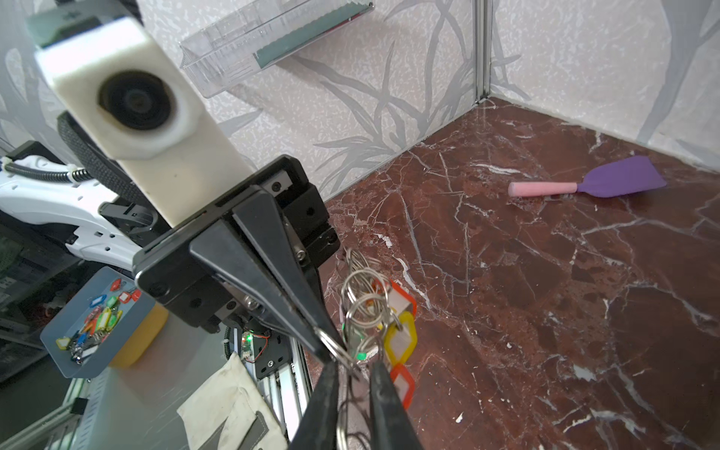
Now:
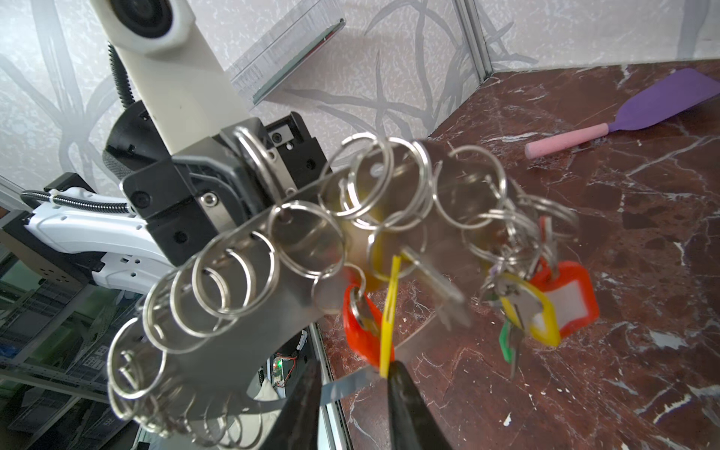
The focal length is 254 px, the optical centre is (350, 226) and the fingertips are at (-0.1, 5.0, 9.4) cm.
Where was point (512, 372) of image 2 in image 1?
[468, 380]
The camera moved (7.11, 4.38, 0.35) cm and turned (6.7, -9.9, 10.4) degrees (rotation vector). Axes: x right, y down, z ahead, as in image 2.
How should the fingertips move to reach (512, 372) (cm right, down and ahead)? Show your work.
In image 1: (468, 380)
Lens distortion: small
Corrected for the turn = (468, 380) rotated by (-6.7, 9.9, -10.4) degrees = (576, 412)
Shift in x = 576 - 512 = 64 px
Pixels from centre = 576 - 350 = 226 px
Depth = (focal length * move right - pixels from centre * move ahead) / shift = (254 * 7.11 - 226 * 0.35) / 64 = (1805.94 - 79.1) / 64 = 1726.84 / 64 = 27.0 cm
Right of the camera ~ 17.2 cm
Down from the camera ~ 14.5 cm
From the fingertips = (right, down, depth) - fingertips = (17.2, 14.5, 27.0) - (-0.1, 5.0, 9.4) = (17.3, 9.5, 17.6) cm
If I closed now, would that point be between the fingertips? no
